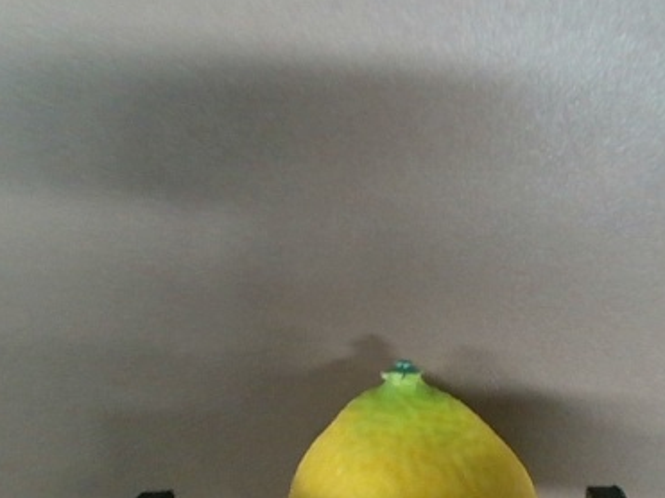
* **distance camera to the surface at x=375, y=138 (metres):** 0.164
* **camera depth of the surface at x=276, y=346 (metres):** 0.180
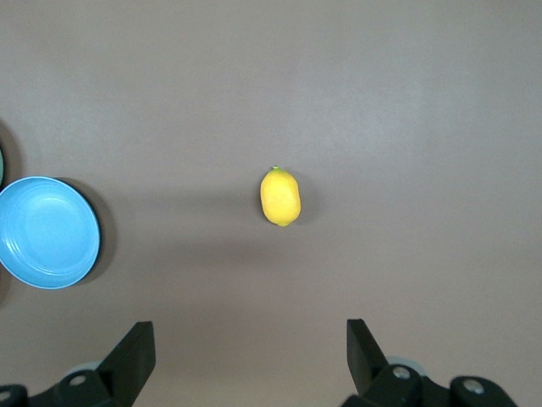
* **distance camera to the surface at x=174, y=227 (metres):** 0.561
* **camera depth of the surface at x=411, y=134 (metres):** 0.508
